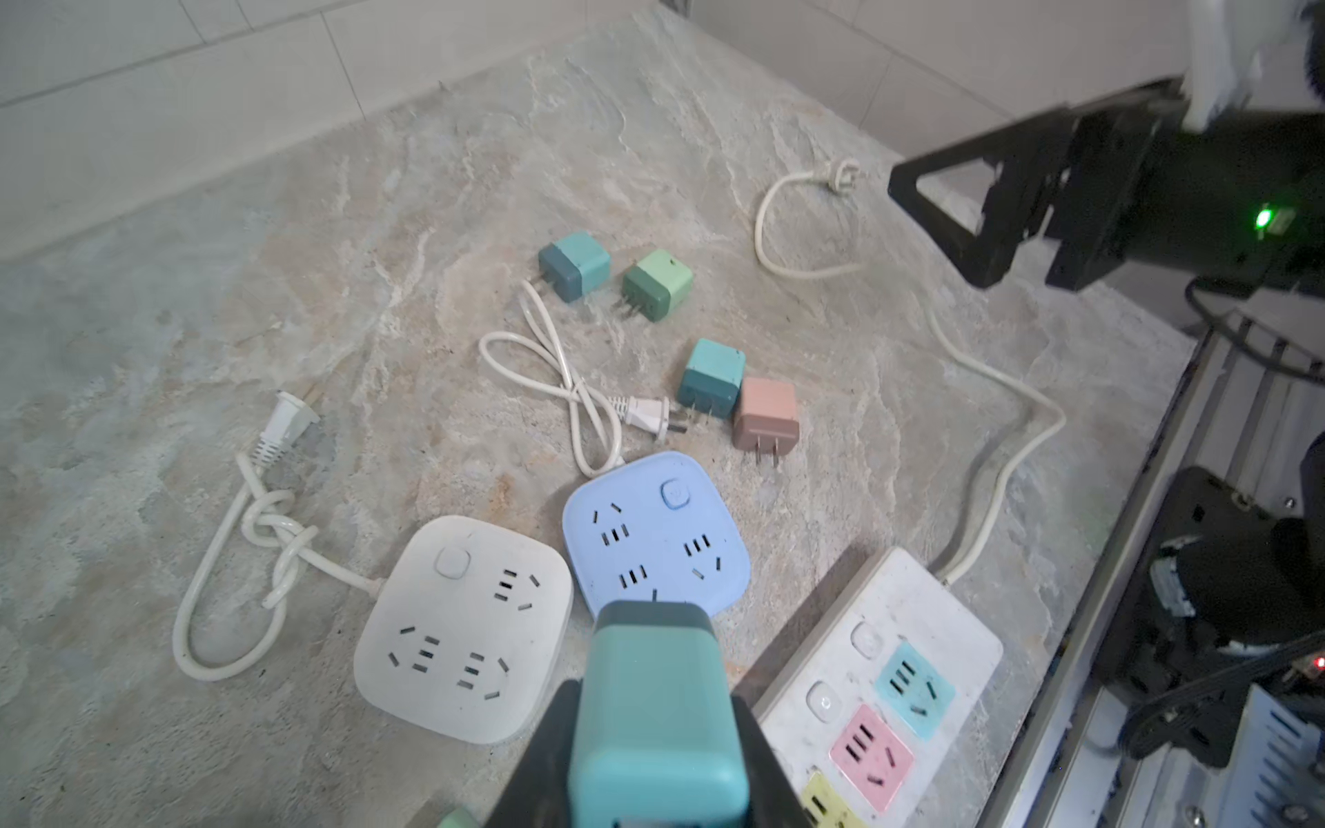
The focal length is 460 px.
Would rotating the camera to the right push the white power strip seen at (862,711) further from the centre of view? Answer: no
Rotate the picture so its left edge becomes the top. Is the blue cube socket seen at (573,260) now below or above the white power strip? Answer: above
